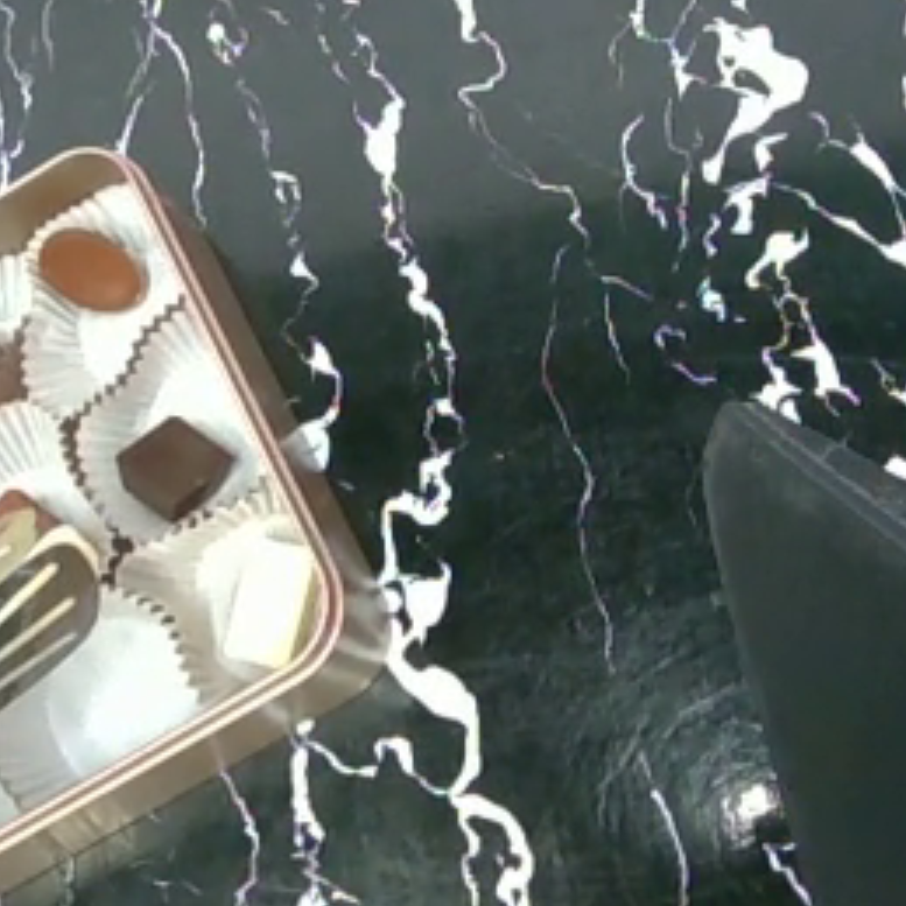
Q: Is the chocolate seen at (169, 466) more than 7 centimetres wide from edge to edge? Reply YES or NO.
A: NO
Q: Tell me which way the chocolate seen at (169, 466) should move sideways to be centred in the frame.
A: right
